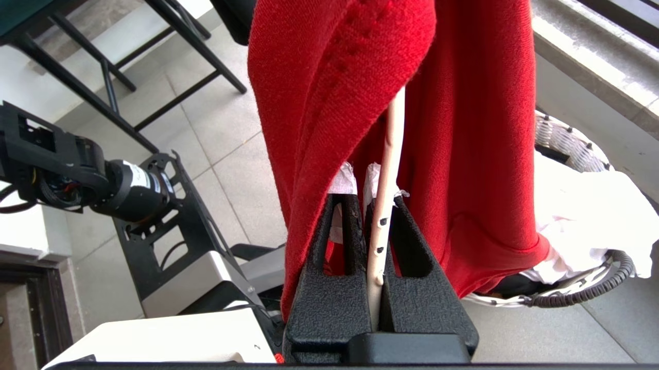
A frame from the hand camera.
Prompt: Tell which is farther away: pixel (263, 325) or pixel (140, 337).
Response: Pixel (263, 325) is further away.

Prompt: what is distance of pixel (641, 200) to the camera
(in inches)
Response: Depth: 18.6 in.

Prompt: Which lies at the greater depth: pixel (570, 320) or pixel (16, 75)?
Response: Looks like pixel (16, 75).

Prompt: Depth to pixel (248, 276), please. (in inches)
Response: Approximately 28.4 in.

